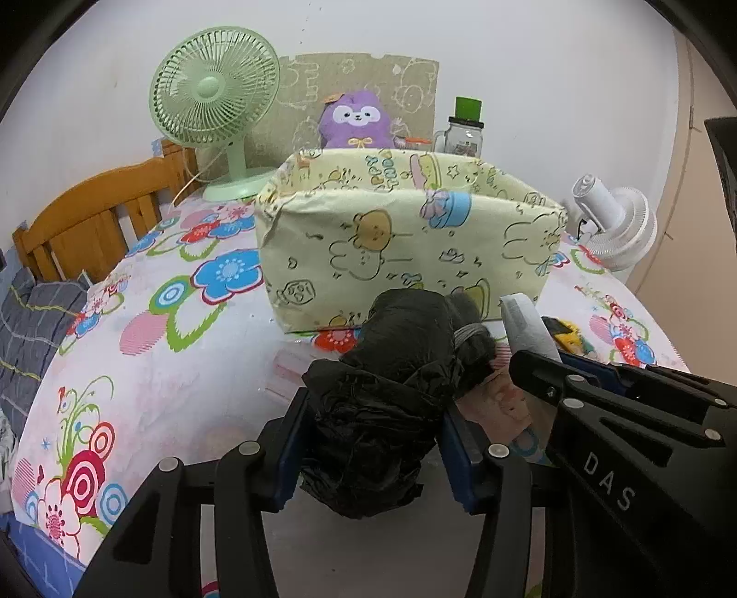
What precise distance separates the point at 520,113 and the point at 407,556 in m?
0.842

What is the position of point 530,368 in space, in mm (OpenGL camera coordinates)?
(74, -22, -117)

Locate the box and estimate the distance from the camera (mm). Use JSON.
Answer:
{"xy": [410, 249], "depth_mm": 151}

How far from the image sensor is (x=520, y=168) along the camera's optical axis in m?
0.611

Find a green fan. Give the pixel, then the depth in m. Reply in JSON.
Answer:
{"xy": [217, 101], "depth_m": 0.273}

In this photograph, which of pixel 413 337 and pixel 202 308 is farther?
pixel 202 308

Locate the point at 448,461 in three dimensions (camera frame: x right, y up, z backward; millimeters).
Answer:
(26, -46, -84)

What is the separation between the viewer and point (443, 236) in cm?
14.9

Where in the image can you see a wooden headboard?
[88,212]

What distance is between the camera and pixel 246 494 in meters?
0.054

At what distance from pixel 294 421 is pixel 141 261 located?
35.8 cm

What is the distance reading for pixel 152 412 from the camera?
0.138 m

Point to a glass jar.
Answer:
(463, 134)

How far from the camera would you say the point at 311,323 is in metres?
0.185

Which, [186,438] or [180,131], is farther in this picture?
[180,131]

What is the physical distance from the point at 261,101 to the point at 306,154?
8.88 inches

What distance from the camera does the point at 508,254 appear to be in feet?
0.528

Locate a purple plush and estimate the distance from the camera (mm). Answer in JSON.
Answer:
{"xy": [357, 122], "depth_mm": 432}

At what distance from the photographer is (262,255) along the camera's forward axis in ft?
0.477

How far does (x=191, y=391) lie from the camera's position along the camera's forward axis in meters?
0.154

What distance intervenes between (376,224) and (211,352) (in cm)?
14.3

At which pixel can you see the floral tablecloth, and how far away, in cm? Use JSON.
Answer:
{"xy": [152, 368], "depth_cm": 16.3}

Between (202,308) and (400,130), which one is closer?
(202,308)
